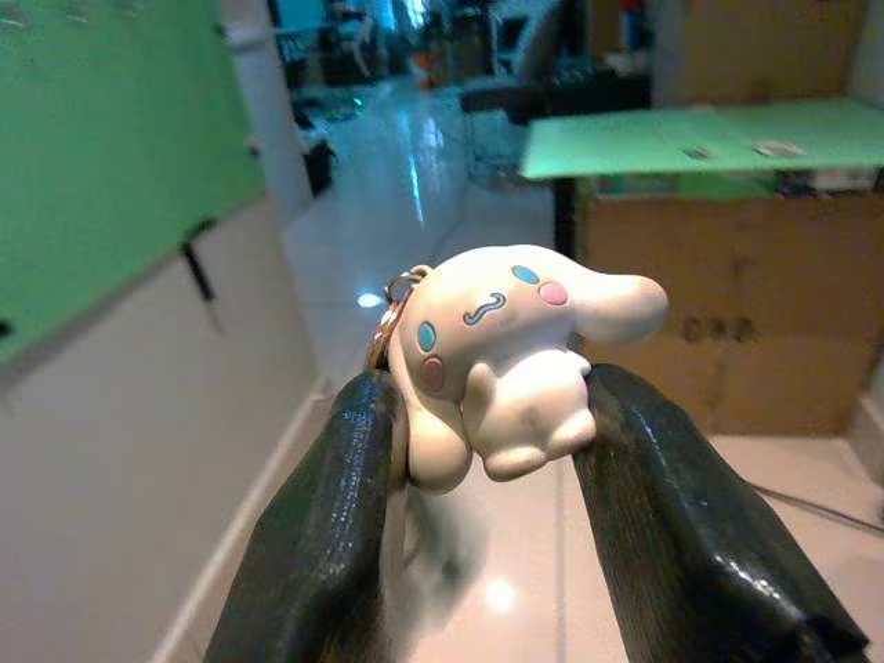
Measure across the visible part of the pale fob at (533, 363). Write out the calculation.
True span ≈ 3.8 cm
Endpoints: (512, 246), (551, 458)
Span in pixels = √((551 - 512)² + (458 - 246)²) = 216 px
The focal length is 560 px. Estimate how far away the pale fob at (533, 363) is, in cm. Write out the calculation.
Depth = focal length · true span / span in pixels = 560 · 3.8 / 216 = 9.9 cm
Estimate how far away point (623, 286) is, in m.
0.101
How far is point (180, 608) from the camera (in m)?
0.837
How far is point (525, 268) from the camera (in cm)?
9.9
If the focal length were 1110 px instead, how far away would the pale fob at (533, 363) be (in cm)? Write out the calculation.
Depth = focal length · true span / span in pixels = 1110 · 3.8 / 216 = 19.5 cm
